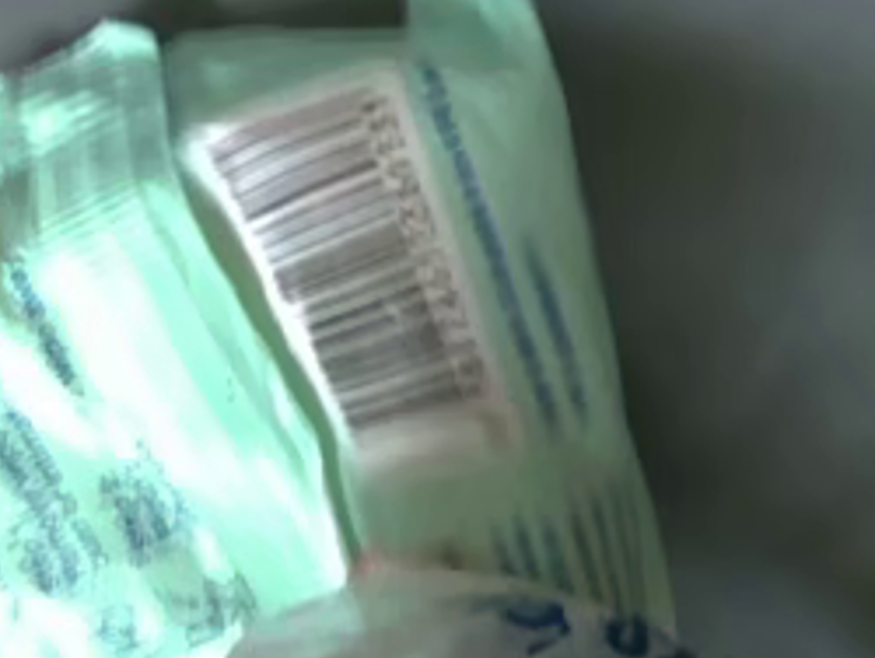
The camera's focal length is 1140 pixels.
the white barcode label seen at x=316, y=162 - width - 14 mm
